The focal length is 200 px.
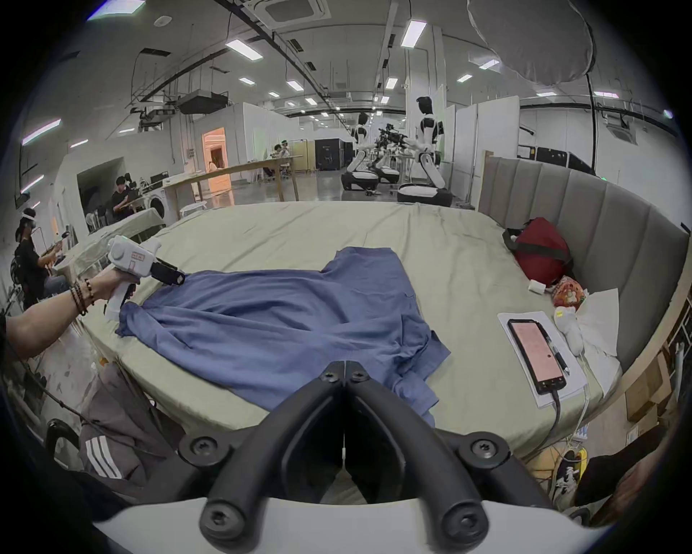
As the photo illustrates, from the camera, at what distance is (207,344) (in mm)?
259

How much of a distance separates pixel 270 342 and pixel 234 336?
64 mm

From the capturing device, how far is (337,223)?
76.0 centimetres

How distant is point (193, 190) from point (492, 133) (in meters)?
4.297

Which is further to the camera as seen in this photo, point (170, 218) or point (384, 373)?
point (170, 218)

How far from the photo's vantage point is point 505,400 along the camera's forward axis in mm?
194

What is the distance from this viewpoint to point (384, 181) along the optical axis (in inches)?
172.73

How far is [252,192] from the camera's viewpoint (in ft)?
15.800

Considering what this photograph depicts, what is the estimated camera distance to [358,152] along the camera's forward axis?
3336 mm

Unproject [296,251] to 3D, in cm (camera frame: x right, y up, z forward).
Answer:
(-14.1, 7.4, 56.6)

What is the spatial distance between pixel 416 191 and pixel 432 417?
2.510 metres

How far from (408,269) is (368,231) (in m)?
0.261

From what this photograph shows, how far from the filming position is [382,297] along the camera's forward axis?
14.98 inches

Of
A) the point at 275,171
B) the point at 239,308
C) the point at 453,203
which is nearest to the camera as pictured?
the point at 239,308

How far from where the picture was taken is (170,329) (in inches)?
10.58

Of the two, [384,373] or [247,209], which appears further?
[247,209]

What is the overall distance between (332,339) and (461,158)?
12.978 ft

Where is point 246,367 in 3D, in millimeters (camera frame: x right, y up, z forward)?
(-133, -120, 236)

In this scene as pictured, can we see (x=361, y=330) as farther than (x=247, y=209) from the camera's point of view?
No

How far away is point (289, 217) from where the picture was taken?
86.1 centimetres

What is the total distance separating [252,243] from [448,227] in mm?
733

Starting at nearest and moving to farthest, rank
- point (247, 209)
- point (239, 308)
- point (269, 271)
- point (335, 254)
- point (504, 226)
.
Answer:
point (239, 308), point (269, 271), point (335, 254), point (504, 226), point (247, 209)

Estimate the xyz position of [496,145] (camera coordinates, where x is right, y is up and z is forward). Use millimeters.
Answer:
(1967, 1717, 1824)
